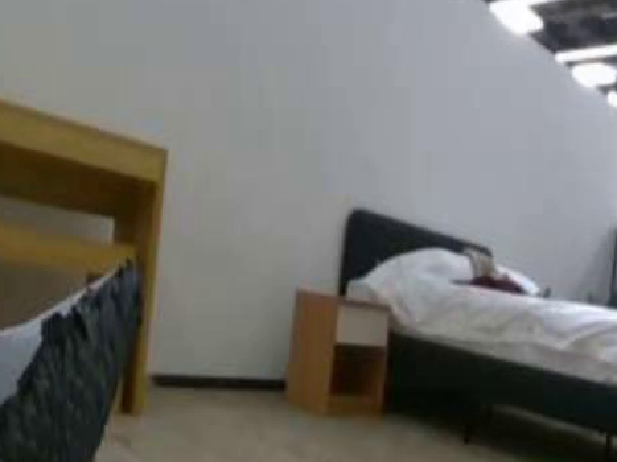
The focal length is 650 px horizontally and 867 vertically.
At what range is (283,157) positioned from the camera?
340.0 centimetres

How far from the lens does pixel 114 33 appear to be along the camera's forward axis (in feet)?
9.332

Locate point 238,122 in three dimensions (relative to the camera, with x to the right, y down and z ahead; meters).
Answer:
(-0.335, -0.400, 3.229)

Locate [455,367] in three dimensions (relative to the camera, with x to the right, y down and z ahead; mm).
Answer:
(706, 489, 3007)

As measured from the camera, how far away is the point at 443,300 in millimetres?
3132

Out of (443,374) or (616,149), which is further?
(616,149)

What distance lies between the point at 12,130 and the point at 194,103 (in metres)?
0.995

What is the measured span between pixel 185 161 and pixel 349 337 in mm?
986

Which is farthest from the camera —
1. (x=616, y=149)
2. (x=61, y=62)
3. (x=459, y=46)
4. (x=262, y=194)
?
(x=616, y=149)

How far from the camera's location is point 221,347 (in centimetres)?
318.9

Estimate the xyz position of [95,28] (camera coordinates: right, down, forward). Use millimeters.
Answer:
(-880, -632, 2798)

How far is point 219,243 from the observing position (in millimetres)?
3178

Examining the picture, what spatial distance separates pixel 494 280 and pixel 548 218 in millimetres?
1634

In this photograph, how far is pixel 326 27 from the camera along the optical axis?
3552mm

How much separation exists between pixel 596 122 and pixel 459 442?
11.129 ft

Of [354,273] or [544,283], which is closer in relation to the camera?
[354,273]

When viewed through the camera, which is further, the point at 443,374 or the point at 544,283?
the point at 544,283

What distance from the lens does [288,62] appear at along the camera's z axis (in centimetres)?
340.3

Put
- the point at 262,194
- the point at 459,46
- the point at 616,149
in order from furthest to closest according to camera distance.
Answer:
the point at 616,149 > the point at 459,46 > the point at 262,194

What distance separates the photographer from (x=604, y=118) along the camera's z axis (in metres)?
5.453

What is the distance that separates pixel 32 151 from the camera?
2274mm

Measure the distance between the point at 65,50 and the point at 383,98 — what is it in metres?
1.812

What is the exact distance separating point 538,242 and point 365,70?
6.545ft
